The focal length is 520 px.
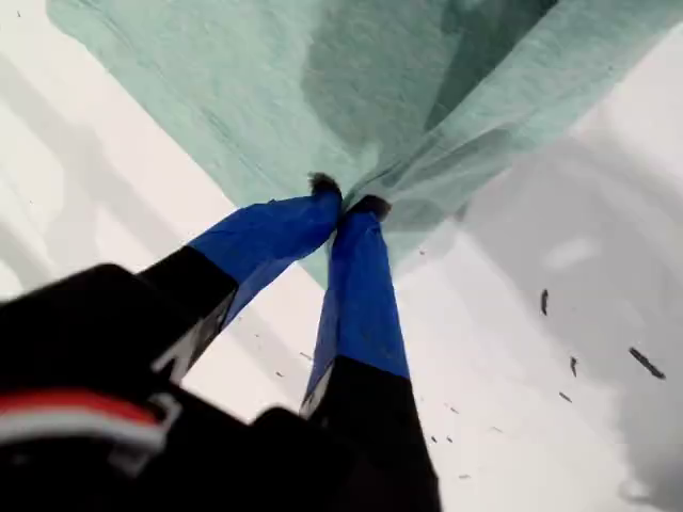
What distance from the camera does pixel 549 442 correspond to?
25.3 cm

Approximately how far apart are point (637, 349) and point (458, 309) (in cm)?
7.2

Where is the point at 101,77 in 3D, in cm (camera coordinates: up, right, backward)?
(9.8, -12.9, -28.9)

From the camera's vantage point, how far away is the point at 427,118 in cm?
20.3

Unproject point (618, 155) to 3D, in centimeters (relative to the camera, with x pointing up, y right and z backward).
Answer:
(3.5, 9.6, -18.1)

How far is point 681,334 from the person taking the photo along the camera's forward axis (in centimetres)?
19.9

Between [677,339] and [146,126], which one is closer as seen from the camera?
[677,339]

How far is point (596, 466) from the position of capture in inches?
9.71

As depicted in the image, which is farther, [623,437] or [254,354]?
[254,354]

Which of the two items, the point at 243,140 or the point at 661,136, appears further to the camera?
the point at 243,140

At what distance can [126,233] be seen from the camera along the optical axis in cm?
34.8

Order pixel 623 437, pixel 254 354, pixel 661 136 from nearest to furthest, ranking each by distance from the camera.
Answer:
pixel 661 136
pixel 623 437
pixel 254 354

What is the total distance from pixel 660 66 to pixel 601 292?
0.085 metres

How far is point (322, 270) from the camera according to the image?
0.269 metres

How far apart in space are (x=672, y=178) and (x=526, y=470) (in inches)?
6.50

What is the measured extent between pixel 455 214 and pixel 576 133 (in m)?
0.056

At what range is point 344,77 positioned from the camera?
21.3cm

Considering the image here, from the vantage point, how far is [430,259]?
0.237 meters

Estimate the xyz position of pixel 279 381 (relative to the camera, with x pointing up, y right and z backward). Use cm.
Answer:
(-8.1, -3.8, -33.8)

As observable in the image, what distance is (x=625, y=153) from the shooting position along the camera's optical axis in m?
0.179

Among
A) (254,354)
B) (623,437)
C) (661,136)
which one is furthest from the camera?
(254,354)

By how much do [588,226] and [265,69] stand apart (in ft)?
0.485

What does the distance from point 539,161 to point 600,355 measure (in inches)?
3.44
